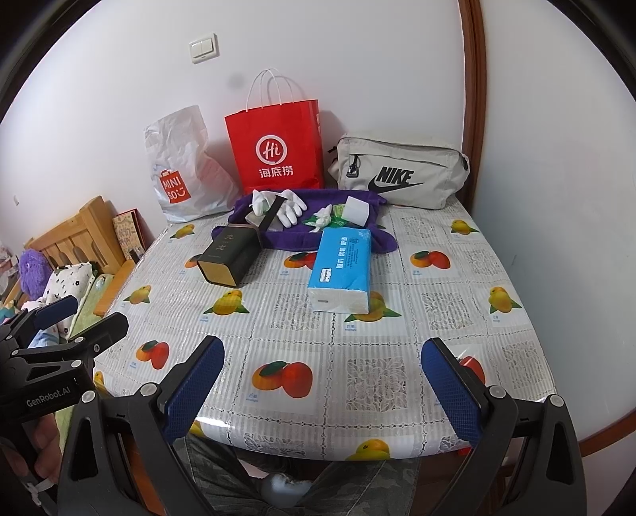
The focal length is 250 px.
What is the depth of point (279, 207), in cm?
56.9
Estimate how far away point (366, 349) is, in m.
0.328
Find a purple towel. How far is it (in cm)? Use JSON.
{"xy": [302, 234], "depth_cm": 48.1}
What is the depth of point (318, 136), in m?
0.587
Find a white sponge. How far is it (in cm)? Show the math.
Position in the image: (355, 210)
Opposite edges: (344, 207), (368, 216)
Size in pixels = √((368 - 344)² + (216 - 207)²) = 26 px
Real size ≈ 5.3 cm
Depth = focal length · real size / size in pixels = 250 · 5.3 / 26 = 51.0 cm
